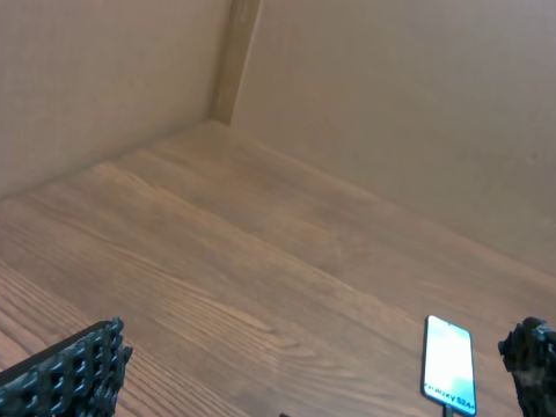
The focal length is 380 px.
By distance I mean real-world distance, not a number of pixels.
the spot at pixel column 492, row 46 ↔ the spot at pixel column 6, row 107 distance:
85.3 centimetres
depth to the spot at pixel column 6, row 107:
55.8 centimetres
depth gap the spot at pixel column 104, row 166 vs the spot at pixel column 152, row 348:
28.3 centimetres
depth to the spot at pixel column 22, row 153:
60.9 centimetres
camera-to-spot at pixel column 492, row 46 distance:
72.5 centimetres
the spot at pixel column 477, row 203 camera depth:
85.4 centimetres
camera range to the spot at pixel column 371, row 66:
83.9 centimetres
